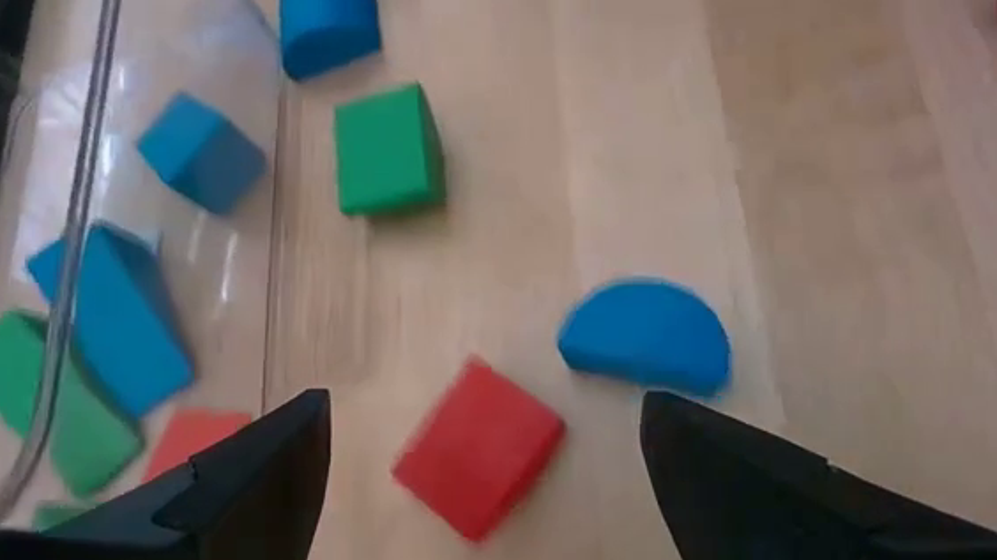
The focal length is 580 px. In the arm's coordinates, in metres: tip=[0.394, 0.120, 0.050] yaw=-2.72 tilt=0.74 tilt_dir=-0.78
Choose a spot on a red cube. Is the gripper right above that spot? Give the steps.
Red cube: at (474, 447)
Where the gripper would land: (524, 445)
Offset right in the picture ≈ -0.012 m
Offset up in the picture ≈ 0.000 m
Picture right, in the arm's axes = (cos(yaw), sin(yaw)) = (cos(-2.72), sin(-2.72)) = (-0.912, -0.409)
Picture up, in the arm's axes = (-sin(yaw), cos(yaw)) = (0.409, -0.912)
Move = offset right × picture right + offset up × picture up = -0.012 × (-0.912, -0.409) + 0.000 × (0.409, -0.912) = (0.011, 0.005) m
Target = tip + move = (0.394, 0.120) + (0.011, 0.005) = (0.405, 0.125) m
Length of the move = √(0.011² + 0.005²) = 0.012 m
Lined up (within 0.02 m)? 0.012 < 0.02, so yes
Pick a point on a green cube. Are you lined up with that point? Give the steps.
Green cube: at (386, 152)
Where the gripper would land: (524, 445)
Offset right in the picture ≈ -0.038 m
Offset up in the picture ≈ 0.089 m
Picture right, in the arm's axes = (cos(yaw), sin(yaw)) = (cos(-2.72), sin(-2.72)) = (-0.912, -0.409)
Picture up, in the arm's axes = (-sin(yaw), cos(yaw)) = (0.409, -0.912)
Move = offset right × picture right + offset up × picture up = -0.038 × (-0.912, -0.409) + 0.089 × (0.409, -0.912) = (0.071, -0.066) m
Target = tip + move = (0.394, 0.120) + (0.071, -0.066) = (0.465, 0.054) m
Length of the move = √(0.071² + (-0.066)²) = 0.097 m
Lined up (within 0.02 m)? 0.097 ≥ 0.02, so no
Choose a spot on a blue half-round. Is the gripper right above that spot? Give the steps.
Blue half-round: at (646, 336)
Where the gripper would land: (524, 445)
Offset right in the picture ≈ 0.030 m
Offset up in the picture ≈ 0.021 m
Picture right, in the arm's axes = (cos(yaw), sin(yaw)) = (cos(-2.72), sin(-2.72)) = (-0.912, -0.409)
Picture up, in the arm's axes = (-sin(yaw), cos(yaw)) = (0.409, -0.912)
Move = offset right × picture right + offset up × picture up = 0.030 × (-0.912, -0.409) + 0.021 × (0.409, -0.912) = (-0.019, -0.031) m
Target = tip + move = (0.394, 0.120) + (-0.019, -0.031) = (0.375, 0.089) m
Length of the move = √((-0.019)² + (-0.031)²) = 0.036 m
Lined up (within 0.02 m)? 0.036 ≥ 0.02, so no
